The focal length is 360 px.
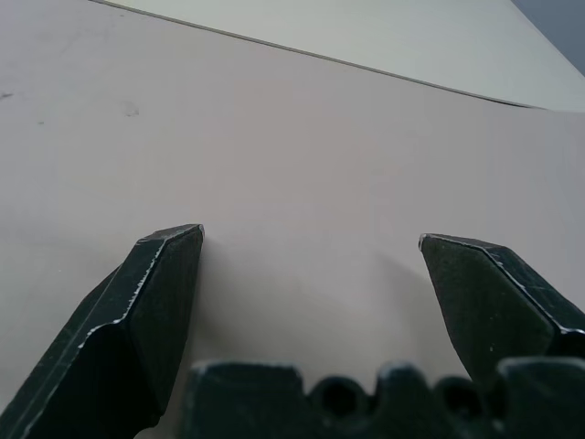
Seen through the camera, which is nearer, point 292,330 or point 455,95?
point 292,330

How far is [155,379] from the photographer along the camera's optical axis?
64 millimetres

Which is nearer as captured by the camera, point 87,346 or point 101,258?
point 87,346

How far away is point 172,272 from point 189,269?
0.042ft

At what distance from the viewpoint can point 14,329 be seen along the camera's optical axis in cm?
7.9

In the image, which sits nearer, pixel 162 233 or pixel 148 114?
pixel 162 233

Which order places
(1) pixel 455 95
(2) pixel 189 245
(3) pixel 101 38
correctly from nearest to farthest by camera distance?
(2) pixel 189 245
(3) pixel 101 38
(1) pixel 455 95

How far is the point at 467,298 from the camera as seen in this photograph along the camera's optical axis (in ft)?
0.253

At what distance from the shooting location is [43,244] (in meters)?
0.093

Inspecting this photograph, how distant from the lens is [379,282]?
0.115m

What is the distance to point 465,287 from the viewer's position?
0.256 feet

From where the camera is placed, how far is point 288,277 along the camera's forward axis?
0.107 metres

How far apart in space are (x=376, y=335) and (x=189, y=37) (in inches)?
6.32

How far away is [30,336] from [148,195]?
48 millimetres

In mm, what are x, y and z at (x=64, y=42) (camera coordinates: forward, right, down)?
(147, -92, -73)

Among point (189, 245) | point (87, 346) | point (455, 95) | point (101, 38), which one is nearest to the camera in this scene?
point (87, 346)

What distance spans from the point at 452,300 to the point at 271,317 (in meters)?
0.046

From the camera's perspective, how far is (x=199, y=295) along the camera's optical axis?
9.6cm

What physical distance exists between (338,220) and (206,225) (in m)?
0.046

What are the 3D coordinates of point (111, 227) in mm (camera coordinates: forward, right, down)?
(101, -50, 2)

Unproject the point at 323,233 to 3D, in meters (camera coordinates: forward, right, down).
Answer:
(0.121, 0.012, 0.005)

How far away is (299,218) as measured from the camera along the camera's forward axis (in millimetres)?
122
